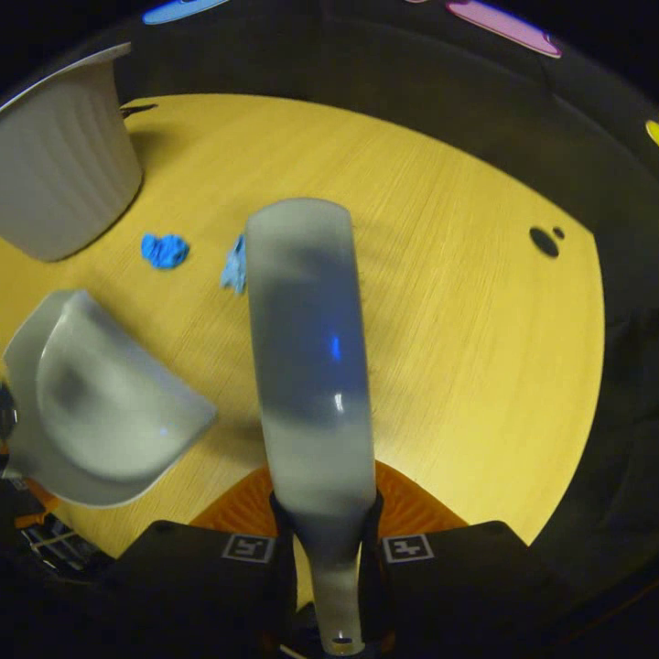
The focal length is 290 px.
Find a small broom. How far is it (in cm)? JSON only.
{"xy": [307, 348], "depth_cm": 8.4}
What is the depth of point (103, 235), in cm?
21.3
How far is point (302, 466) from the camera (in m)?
0.086
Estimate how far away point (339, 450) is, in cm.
8.5
